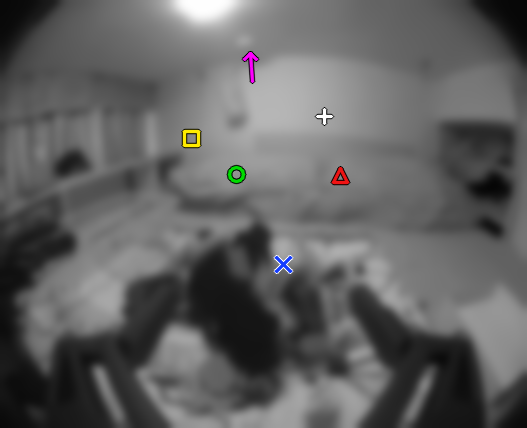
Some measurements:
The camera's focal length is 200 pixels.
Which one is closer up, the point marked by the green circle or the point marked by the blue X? the point marked by the blue X
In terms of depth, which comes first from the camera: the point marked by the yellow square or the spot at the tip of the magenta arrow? the spot at the tip of the magenta arrow
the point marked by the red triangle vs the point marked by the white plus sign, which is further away the point marked by the white plus sign
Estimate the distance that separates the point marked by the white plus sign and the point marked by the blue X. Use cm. 118.2 cm
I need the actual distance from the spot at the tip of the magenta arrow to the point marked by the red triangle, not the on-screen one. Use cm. 98.8 cm
